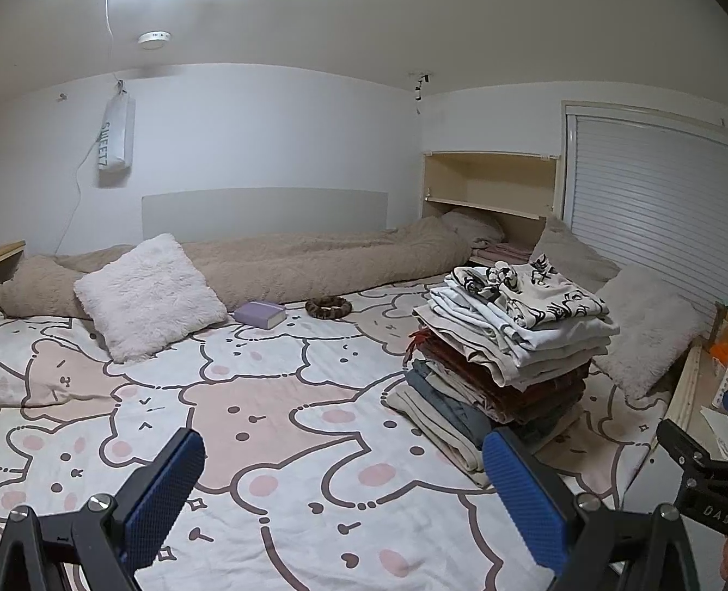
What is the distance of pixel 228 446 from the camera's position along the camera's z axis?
1.626 ft

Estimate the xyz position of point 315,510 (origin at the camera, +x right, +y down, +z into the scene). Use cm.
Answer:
(-6.4, 29.5, 38.9)

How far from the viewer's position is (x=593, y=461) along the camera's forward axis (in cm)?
44.3

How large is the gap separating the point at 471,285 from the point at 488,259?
46.12 inches

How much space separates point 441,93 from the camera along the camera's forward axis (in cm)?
151.8

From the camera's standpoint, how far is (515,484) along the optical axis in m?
0.084

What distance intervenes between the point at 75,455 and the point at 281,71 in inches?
60.15

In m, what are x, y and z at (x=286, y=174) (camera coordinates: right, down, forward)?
(-0.331, -0.539, 1.375)

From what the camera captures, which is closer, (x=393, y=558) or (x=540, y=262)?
(x=393, y=558)

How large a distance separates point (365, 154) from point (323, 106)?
0.322 meters

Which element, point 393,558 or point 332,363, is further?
point 332,363

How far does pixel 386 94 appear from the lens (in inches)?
59.45

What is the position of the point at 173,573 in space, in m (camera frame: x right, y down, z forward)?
(-0.225, 0.327, 0.245)

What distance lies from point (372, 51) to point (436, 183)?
2.882 ft

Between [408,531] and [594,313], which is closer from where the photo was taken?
[408,531]

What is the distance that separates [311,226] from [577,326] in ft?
4.123

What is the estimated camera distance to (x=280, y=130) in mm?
1300

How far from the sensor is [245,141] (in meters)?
1.235

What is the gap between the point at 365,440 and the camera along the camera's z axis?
0.548 metres

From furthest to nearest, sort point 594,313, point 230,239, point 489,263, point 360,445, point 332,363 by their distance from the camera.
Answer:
point 489,263, point 230,239, point 332,363, point 360,445, point 594,313

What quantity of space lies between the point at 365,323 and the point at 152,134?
1.103 metres

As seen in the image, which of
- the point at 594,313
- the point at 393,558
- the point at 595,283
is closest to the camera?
the point at 393,558

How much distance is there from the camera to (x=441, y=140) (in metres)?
1.610
